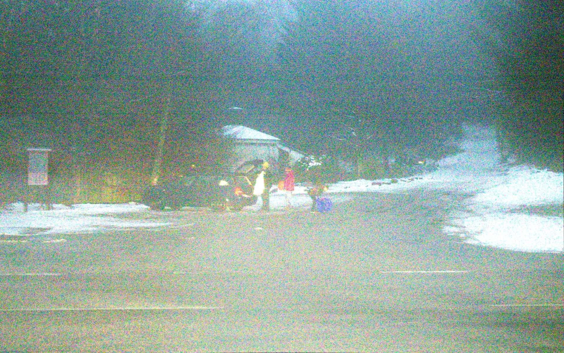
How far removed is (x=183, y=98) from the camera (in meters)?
41.4

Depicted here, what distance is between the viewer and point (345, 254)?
60.4 feet

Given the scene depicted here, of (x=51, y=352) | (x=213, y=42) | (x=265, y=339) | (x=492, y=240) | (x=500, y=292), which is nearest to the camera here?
(x=51, y=352)

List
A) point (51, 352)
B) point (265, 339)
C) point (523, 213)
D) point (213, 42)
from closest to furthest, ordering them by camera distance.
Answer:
point (51, 352)
point (265, 339)
point (523, 213)
point (213, 42)

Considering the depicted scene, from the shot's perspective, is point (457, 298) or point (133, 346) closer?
point (133, 346)

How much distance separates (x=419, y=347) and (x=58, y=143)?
28.7 m

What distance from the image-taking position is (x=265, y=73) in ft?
135

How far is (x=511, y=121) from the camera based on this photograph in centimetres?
3994

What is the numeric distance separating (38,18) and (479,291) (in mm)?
24305

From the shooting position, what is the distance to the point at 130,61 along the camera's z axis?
122 feet

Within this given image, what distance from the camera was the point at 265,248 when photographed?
19885mm

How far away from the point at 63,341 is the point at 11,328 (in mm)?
819

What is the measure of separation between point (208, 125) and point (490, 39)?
1231 centimetres

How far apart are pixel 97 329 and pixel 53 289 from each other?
310 centimetres

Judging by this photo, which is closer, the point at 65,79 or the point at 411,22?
the point at 65,79

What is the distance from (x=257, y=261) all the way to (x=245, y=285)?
3.63m

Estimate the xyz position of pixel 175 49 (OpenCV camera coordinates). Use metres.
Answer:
(-3.84, -4.51, 37.02)

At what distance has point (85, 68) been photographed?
34.4 m

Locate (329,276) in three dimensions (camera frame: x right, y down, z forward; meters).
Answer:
(0.71, 1.48, 14.50)

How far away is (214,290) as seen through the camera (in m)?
12.6

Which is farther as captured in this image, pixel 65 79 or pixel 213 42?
pixel 213 42

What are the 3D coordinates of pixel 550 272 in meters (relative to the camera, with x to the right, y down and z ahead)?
(4.05, 1.47, 15.04)

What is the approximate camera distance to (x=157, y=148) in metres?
42.2
